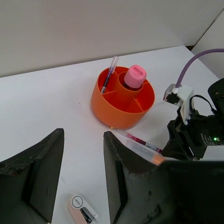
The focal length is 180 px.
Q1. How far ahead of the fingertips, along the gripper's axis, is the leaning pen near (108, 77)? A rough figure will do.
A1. 0.29 m

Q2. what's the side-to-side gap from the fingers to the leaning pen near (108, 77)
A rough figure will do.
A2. right 0.05 m

